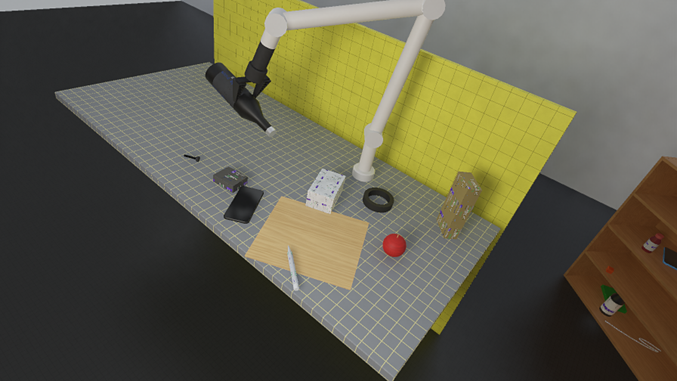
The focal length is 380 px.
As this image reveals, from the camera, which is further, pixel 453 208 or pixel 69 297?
pixel 69 297

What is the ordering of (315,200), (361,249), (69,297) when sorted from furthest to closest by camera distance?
(69,297)
(315,200)
(361,249)

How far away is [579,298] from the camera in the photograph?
211.4 centimetres

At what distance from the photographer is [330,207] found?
1201 mm

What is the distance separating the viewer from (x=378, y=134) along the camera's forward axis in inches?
50.13

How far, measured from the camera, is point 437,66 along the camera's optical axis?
127.5 centimetres

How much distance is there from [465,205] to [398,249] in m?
0.247

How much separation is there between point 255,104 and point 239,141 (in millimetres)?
275

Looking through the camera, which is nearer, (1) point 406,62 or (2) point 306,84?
(1) point 406,62

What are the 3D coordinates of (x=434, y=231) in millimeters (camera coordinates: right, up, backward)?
(312, -133, -1244)

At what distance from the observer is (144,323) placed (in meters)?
1.562

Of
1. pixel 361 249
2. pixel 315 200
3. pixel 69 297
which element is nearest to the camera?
pixel 361 249

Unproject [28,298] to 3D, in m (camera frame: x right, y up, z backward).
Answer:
(-1.256, -0.439, -1.553)

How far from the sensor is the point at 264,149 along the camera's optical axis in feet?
4.722

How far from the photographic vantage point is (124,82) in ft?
5.392

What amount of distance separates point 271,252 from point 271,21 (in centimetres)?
62.6

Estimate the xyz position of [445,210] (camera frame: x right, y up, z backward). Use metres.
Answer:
(0.343, -0.064, -1.232)

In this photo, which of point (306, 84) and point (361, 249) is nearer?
point (361, 249)

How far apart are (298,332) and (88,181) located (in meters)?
1.477

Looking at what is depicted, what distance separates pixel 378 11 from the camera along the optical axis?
1.042 metres

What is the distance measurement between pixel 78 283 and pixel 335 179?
1252 millimetres

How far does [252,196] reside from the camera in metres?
1.207

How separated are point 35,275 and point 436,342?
1.768 meters
